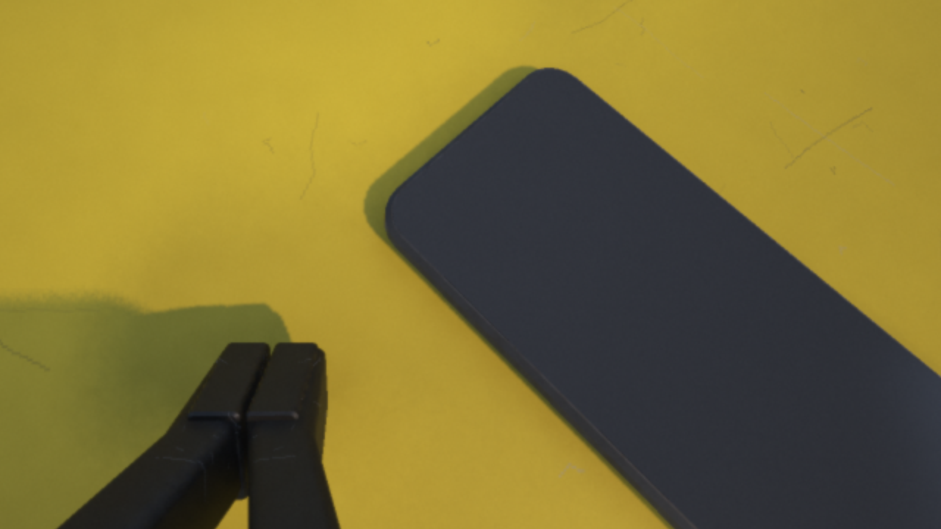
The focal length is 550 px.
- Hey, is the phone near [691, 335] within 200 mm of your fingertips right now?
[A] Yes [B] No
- [A]
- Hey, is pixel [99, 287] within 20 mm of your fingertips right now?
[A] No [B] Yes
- [A]
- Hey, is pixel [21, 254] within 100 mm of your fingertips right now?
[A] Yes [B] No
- [A]
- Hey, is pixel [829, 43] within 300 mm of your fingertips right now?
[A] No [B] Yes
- [B]
